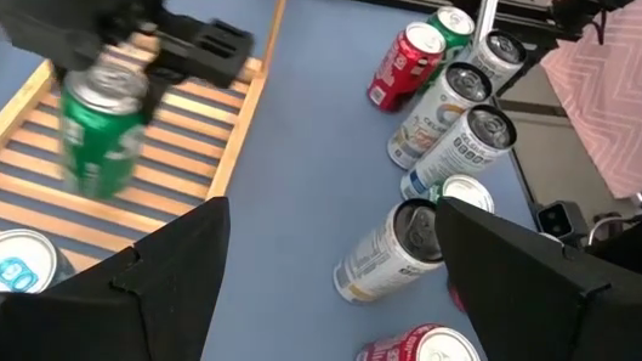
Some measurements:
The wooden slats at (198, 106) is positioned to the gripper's left.
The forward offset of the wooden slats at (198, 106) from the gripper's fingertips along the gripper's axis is 38.9 cm.
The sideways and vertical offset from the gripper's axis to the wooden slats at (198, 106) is 13.7 cm left and 6.7 cm down.
